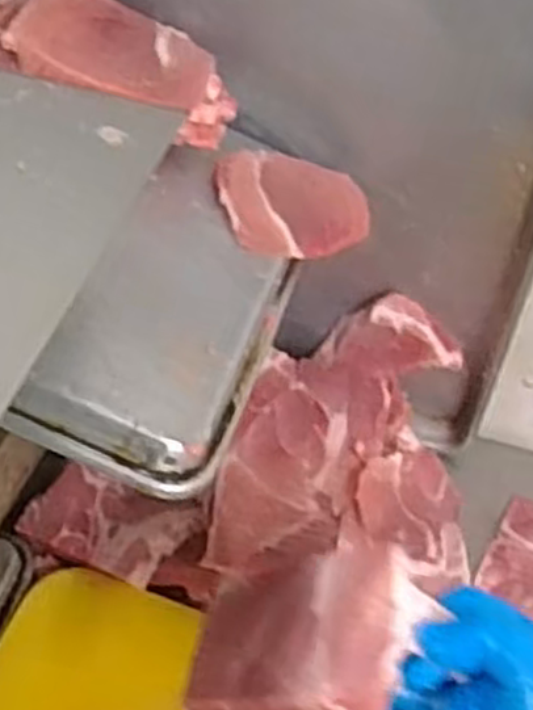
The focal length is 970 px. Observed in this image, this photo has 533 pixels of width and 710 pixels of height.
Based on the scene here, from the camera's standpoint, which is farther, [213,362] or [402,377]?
[402,377]

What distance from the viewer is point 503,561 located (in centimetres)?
73.7

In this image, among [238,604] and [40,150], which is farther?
[238,604]

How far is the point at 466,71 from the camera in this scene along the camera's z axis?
634 mm

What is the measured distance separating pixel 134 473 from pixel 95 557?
0.859 ft

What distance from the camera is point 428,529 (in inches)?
28.15

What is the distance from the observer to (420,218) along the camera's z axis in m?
0.709

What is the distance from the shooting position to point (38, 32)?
0.556 metres

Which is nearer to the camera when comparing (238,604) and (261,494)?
(238,604)

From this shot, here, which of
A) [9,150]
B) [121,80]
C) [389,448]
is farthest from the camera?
[389,448]

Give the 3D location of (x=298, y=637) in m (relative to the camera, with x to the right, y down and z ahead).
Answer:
(0.015, 0.135, 0.474)

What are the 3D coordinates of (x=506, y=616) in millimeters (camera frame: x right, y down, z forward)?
(111, 121, 466)

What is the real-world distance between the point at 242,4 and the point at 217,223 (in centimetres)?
16.5

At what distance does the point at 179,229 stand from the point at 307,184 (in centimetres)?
11.2

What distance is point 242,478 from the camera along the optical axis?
27.08 inches

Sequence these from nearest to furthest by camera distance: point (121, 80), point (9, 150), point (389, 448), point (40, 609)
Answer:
point (9, 150) → point (121, 80) → point (40, 609) → point (389, 448)

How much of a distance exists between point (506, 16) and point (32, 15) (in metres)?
0.290

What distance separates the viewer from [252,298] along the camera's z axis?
55.4 cm

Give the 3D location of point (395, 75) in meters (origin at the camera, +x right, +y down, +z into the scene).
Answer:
(0.087, -0.190, 0.655)

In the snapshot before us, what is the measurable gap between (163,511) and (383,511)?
0.527 feet

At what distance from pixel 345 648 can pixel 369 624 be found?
16 millimetres

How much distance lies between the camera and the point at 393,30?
24.94 inches

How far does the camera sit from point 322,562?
0.500m
